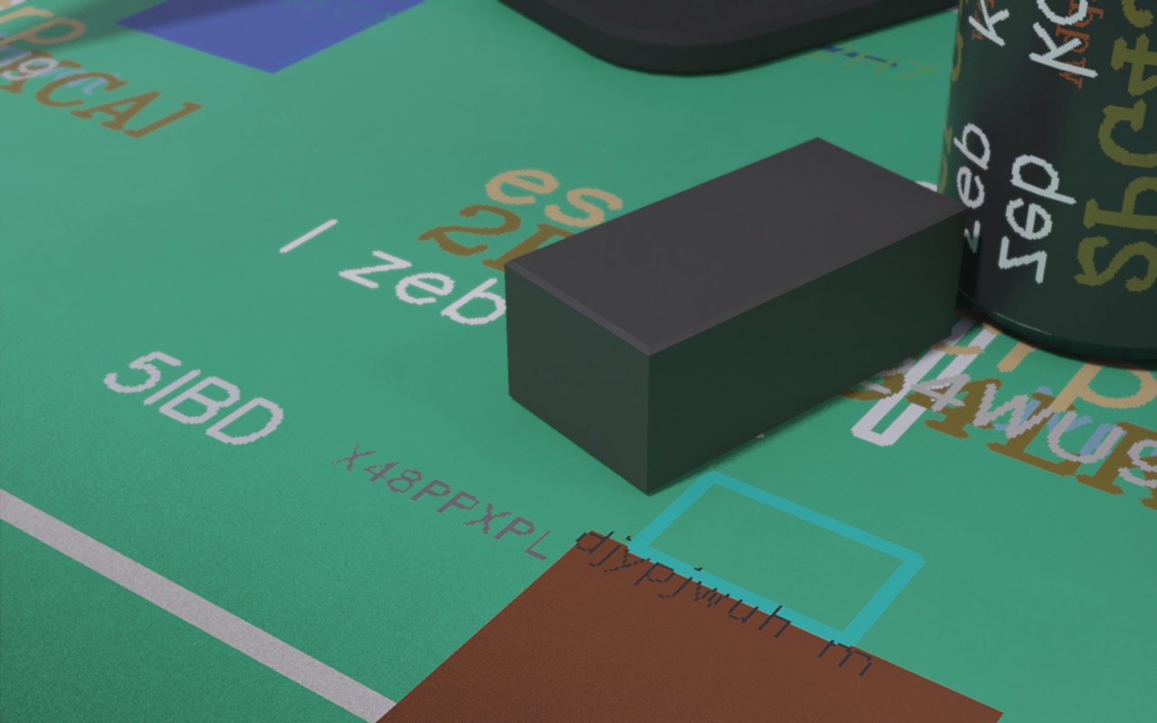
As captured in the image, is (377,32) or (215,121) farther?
(377,32)

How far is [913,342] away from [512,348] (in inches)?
2.60

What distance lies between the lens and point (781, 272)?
255 millimetres

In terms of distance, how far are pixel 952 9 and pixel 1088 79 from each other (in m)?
0.16

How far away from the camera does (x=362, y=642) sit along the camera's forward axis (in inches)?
8.90

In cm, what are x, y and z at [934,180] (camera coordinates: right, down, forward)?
(6.9, -3.5, 33.5)

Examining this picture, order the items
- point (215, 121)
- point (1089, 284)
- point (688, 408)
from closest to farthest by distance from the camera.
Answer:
point (688, 408) < point (1089, 284) < point (215, 121)

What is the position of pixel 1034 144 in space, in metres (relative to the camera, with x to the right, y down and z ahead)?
(0.070, -0.033, 0.264)

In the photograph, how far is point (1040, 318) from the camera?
277 millimetres

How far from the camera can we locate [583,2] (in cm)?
38.7

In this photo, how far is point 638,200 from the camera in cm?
32.9

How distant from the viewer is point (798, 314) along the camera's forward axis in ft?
0.84

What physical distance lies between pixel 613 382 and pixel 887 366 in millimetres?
54

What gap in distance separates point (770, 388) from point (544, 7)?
164 mm

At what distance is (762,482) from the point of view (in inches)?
10.02

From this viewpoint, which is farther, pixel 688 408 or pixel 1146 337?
pixel 1146 337

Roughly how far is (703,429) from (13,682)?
10.1 centimetres

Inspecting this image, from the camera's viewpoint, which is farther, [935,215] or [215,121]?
[215,121]

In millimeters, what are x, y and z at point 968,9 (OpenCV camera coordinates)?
(61, -55, 271)

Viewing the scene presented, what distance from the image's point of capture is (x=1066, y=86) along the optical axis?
256mm

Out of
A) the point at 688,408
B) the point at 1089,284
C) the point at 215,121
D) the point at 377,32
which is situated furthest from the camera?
the point at 377,32

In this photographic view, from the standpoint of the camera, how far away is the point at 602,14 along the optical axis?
38.1cm

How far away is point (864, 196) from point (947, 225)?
0.046 ft
